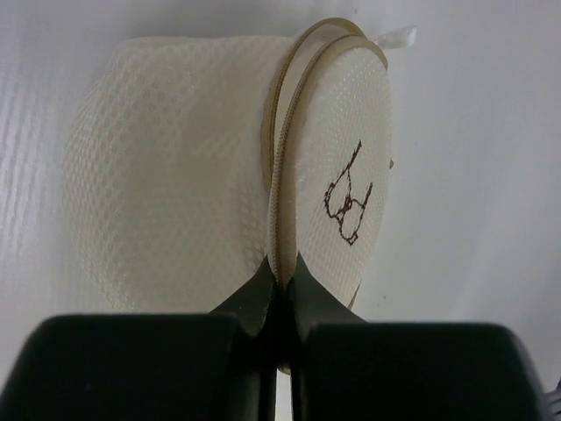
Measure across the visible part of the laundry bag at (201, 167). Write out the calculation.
True size: about 18.2 cm
Edges: (63, 173), (390, 159)
Size in the image = sqrt((390 - 63)^2 + (173 - 159)^2) = 327 px
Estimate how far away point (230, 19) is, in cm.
17.5
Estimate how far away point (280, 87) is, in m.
0.15
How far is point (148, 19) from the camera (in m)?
0.16
